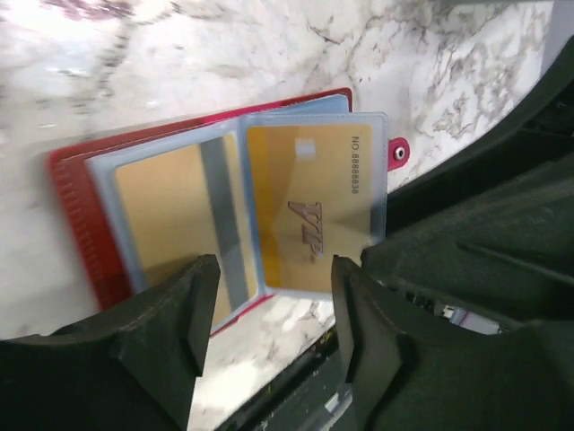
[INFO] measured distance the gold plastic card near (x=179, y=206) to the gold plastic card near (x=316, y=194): 5.8 centimeters
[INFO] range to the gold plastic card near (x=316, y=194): 15.5 centimeters
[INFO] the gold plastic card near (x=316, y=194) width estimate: 5.9 centimeters
